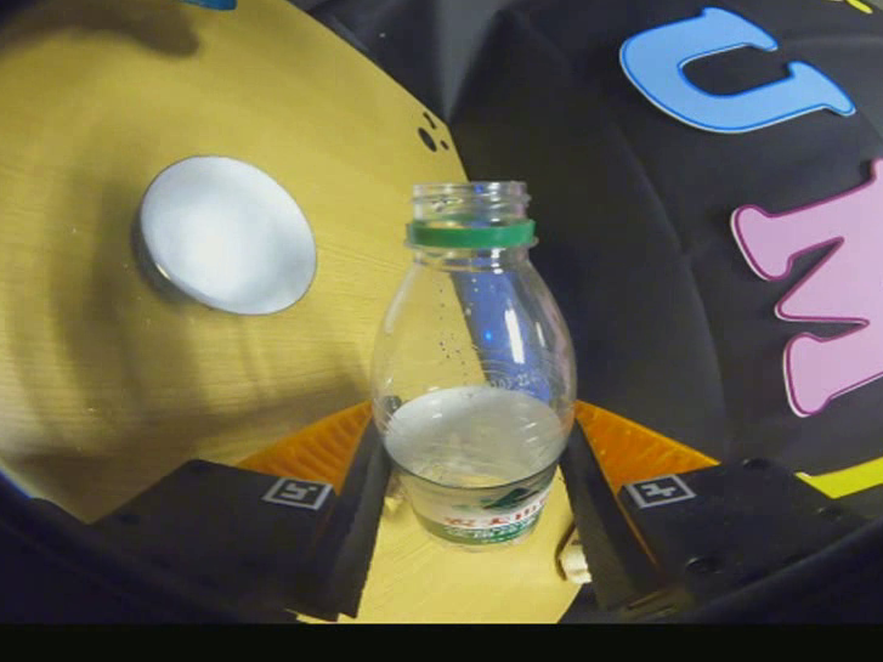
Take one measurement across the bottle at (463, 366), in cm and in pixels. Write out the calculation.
True size ≈ 5.7 cm
Endpoints: (373, 370), (573, 362)
Apparent size = sqrt((573 - 373)^2 + (370 - 362)^2) = 200 px
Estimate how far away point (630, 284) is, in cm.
52.3
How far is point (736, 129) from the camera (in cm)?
43.6
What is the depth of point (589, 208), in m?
0.56
